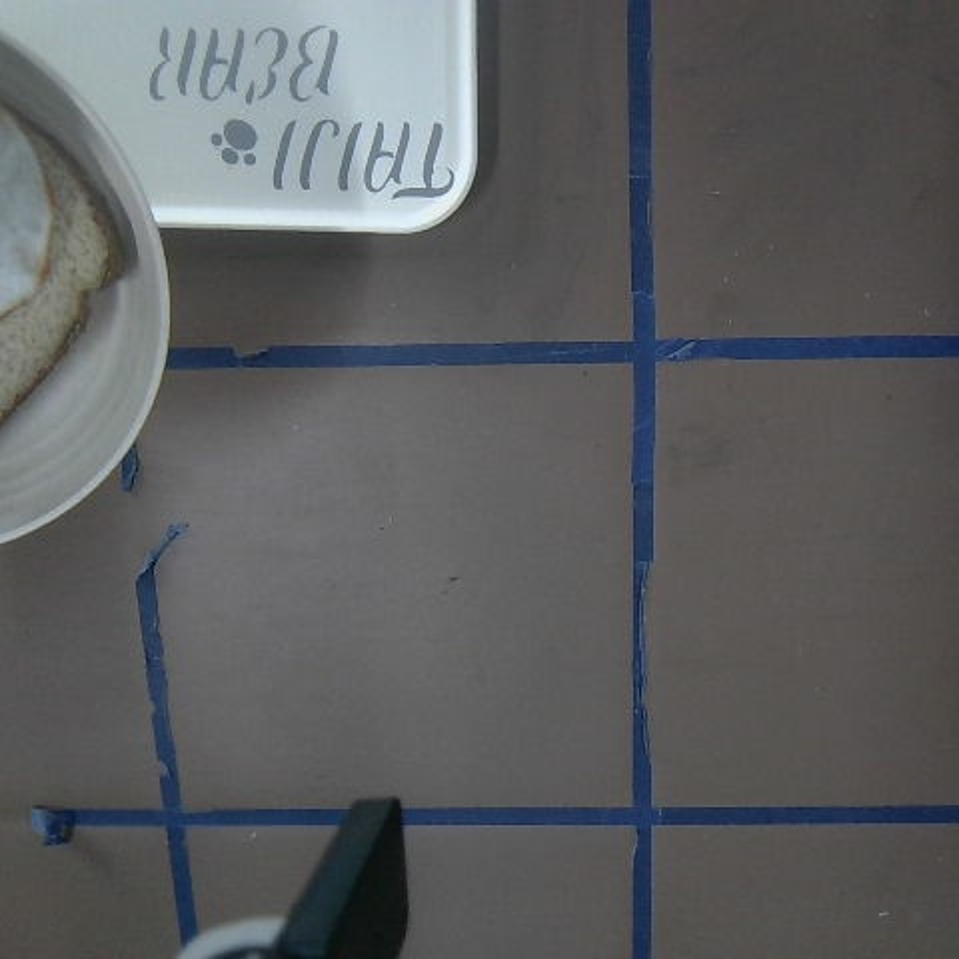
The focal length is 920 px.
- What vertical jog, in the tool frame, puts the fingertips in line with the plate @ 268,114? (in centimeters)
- The gripper should go 19.6 cm up.
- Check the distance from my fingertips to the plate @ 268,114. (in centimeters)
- Looks like 36.8 cm.
